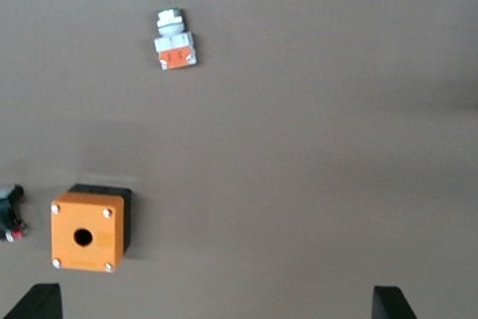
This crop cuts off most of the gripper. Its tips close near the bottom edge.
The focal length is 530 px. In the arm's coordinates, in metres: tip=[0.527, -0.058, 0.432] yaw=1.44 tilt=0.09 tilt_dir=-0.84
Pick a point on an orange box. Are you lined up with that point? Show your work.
Orange box: at (90, 219)
Where the gripper would land: (264, 110)
Error right in the picture ≈ -0.189 m
Error up in the picture ≈ -0.109 m
Picture right, in the arm's axes = (cos(yaw), sin(yaw)) = (cos(1.44), sin(1.44)) = (0.130, 0.991)
Picture up, in the arm's axes = (-sin(yaw), cos(yaw)) = (-0.991, 0.130)
Move = error right × picture right + error up × picture up = -0.189 × (0.130, 0.991) + (-0.109) × (-0.991, 0.130) = (0.083, -0.201) m
New position = tip + move = (0.527, -0.058) + (0.083, -0.201) = (0.610, -0.259) m
Length of the move = √(0.083² + (-0.201)²) = 0.217 m
Lined up (within 0.02 m)? 0.217 ≥ 0.02, so no
